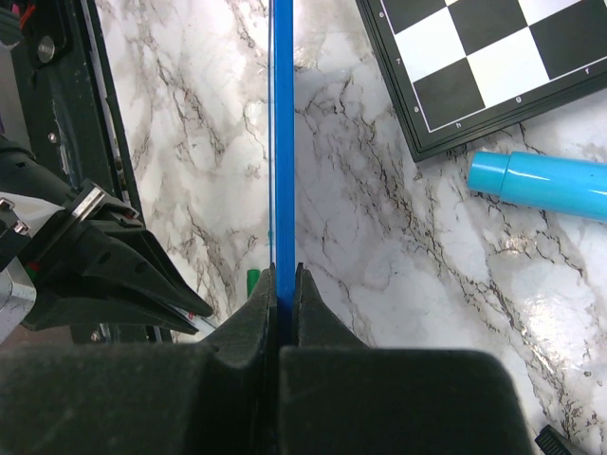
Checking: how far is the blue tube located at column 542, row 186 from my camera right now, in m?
0.212 m or so.
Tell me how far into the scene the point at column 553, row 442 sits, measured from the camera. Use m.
That's 0.226 m.
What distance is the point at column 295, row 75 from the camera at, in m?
Roughly 0.306 m.
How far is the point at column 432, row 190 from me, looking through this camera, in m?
Its depth is about 0.266 m.
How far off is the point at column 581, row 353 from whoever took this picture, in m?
Around 0.233 m.
